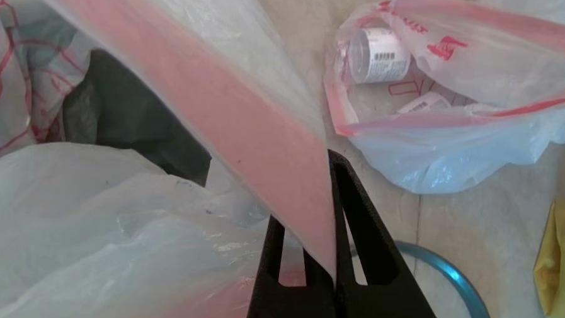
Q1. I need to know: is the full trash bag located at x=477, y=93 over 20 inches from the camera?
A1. no

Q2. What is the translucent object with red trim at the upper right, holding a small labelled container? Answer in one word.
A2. Bag

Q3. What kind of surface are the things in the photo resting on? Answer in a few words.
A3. A pale beige tiled floor

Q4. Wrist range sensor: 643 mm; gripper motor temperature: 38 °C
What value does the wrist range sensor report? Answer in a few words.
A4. 643 mm

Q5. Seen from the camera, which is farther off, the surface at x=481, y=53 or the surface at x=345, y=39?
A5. surface at x=345, y=39

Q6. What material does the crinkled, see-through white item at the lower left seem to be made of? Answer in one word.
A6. Plastic

